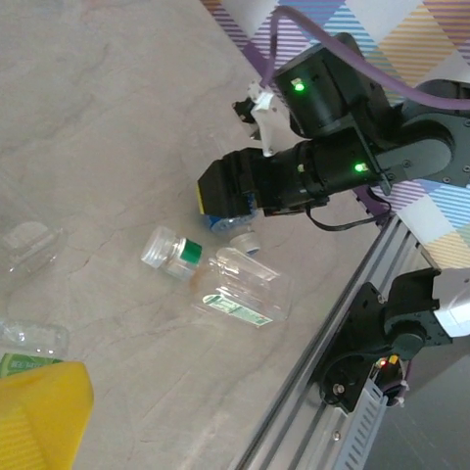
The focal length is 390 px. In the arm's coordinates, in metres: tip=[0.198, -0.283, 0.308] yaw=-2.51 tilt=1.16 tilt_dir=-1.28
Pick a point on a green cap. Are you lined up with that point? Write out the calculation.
Green cap: at (190, 252)
Where the gripper would land if lowered straight down: (48, 458)
Offset right in the picture ≈ 0.065 m
Offset up in the picture ≈ 0.177 m
Picture right, in the arm's axes = (cos(yaw), sin(yaw)) = (cos(-2.51), sin(-2.51)) = (-0.807, -0.590)
Picture up, in the arm's axes = (-sin(yaw), cos(yaw)) = (0.590, -0.807)
Move = offset right · picture right + offset up · picture up = 0.065 · (-0.807, -0.590) + 0.177 · (0.590, -0.807) = (0.052, -0.181) m
Target = tip + move = (0.198, -0.283) + (0.052, -0.181) = (0.250, -0.464) m
Distance to move = √(0.052² + (-0.181)²) = 0.188 m
Lined up (within 0.02 m)? 0.188 ≥ 0.02, so no
